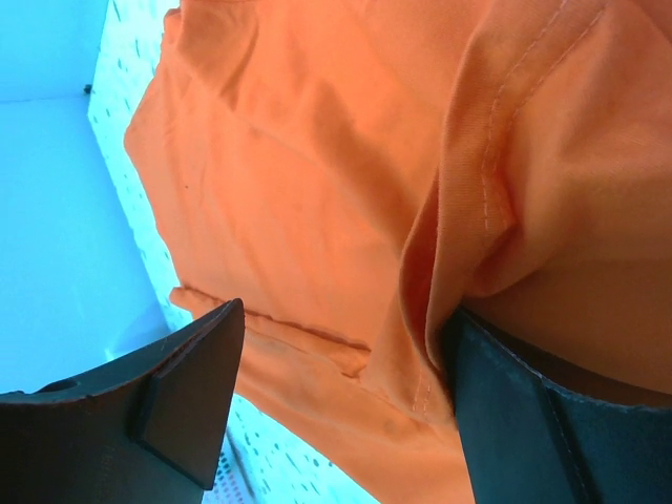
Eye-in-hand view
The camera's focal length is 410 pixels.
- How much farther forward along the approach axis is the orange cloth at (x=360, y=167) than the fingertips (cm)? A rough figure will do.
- 4 cm
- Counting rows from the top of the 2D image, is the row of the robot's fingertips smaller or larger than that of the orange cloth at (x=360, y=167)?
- larger
